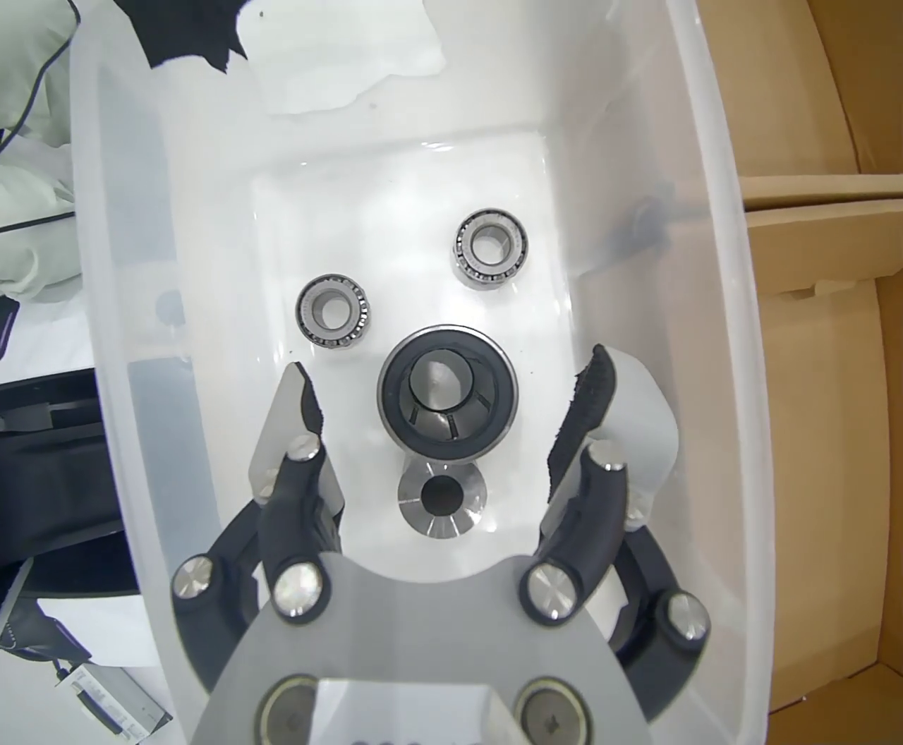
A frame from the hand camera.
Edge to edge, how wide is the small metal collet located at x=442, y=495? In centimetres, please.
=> about 4cm
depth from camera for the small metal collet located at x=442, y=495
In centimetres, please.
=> about 14cm
